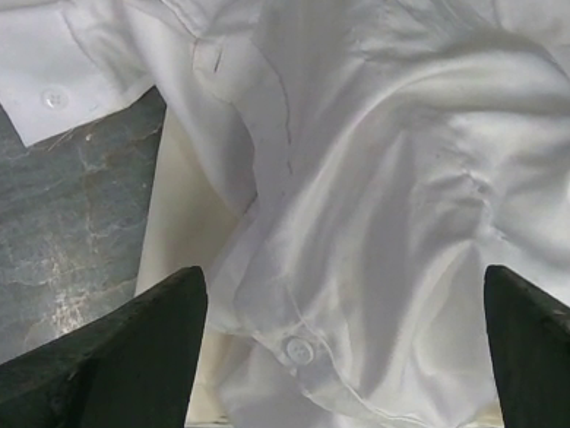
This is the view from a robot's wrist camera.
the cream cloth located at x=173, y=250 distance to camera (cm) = 30.3
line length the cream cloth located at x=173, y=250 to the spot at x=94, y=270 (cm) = 4.2
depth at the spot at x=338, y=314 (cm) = 21.1
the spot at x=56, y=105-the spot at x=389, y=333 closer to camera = spot at x=389, y=333
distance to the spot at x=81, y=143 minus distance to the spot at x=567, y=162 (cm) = 9.4
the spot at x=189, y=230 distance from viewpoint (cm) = 30.5
